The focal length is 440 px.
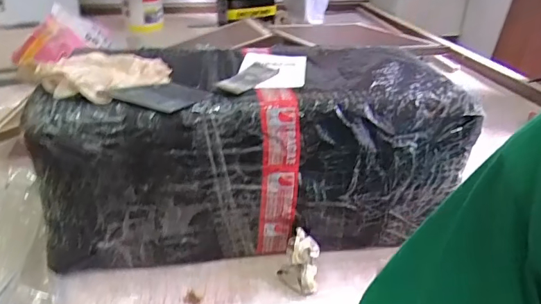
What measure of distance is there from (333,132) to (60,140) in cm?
33.2

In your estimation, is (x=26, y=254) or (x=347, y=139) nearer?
(x=347, y=139)

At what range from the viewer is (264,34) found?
3.075 feet

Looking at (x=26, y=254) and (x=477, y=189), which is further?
(x=26, y=254)

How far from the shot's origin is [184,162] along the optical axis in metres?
0.55

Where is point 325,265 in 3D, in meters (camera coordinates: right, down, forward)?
(0.081, 0.166, 0.643)

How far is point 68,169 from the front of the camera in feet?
1.75

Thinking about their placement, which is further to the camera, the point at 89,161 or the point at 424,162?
the point at 424,162

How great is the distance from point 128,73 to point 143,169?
17.4 centimetres

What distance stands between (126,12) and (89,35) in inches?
29.62

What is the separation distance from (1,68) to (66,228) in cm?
106.6

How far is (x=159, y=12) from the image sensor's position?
79.64 inches

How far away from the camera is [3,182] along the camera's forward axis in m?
0.80

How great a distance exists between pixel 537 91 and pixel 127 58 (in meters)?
1.08

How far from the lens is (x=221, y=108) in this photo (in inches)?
21.83

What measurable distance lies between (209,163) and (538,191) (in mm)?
399

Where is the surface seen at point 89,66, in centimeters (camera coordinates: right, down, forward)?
(-26.8, -12.6, 65.0)

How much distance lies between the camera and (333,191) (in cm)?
59.5

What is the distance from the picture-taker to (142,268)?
2.081 feet

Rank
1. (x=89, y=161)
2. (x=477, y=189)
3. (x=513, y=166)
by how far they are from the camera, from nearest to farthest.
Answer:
1. (x=513, y=166)
2. (x=477, y=189)
3. (x=89, y=161)

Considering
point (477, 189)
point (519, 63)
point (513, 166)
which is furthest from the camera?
point (519, 63)

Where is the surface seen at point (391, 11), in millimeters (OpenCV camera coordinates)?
(608, -706, 2211)

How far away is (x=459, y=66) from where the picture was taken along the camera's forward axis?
150.9 centimetres
